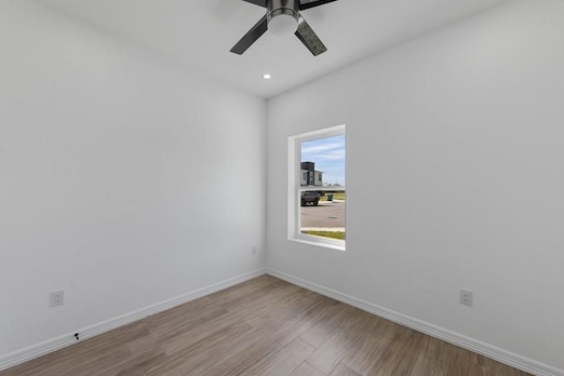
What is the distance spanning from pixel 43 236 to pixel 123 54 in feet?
5.78

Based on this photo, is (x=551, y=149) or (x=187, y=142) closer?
(x=551, y=149)

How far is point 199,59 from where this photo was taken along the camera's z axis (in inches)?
105

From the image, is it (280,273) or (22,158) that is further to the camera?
(280,273)

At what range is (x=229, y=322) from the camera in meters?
2.34

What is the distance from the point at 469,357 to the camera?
6.35 ft

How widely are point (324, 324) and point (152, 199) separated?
2.14 metres

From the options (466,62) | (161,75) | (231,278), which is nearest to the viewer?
(466,62)

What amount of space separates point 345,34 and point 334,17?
26 centimetres

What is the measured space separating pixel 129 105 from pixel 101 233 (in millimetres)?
1245

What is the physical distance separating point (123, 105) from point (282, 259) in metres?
2.69

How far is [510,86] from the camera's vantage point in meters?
1.90

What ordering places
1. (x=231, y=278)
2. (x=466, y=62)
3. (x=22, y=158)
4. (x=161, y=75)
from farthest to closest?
(x=231, y=278), (x=161, y=75), (x=466, y=62), (x=22, y=158)

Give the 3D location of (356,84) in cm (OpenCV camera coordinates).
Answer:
(82, -115, 274)

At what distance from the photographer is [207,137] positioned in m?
2.97

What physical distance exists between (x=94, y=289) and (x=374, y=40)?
347 centimetres

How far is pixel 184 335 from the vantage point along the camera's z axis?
2.11 metres

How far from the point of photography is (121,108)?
2.24 m

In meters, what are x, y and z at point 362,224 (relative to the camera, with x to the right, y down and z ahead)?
(0.87, 0.40, 2.68)

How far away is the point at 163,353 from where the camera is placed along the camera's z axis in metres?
1.87

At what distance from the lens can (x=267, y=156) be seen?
374 centimetres

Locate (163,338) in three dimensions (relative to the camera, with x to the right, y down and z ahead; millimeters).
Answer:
(-1048, 1326, 2055)

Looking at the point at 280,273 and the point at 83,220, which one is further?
the point at 280,273
